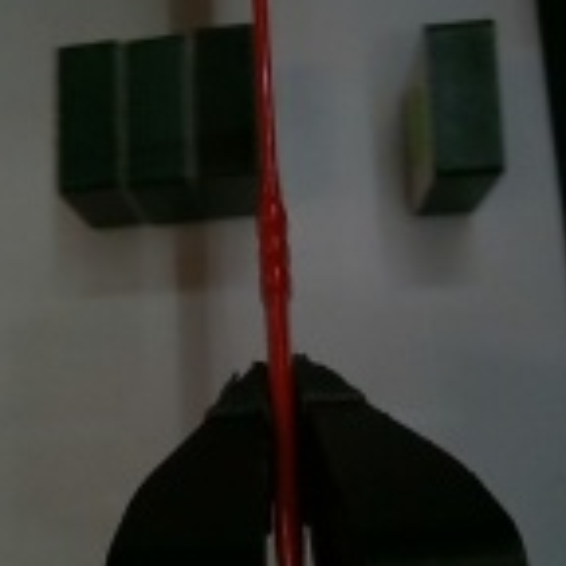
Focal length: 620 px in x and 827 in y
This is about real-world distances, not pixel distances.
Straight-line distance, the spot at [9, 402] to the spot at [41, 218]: 54 millimeters.
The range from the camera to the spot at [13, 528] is 215 millimeters.
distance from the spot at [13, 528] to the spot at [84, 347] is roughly 55 millimeters
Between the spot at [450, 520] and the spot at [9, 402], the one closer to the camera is the spot at [450, 520].
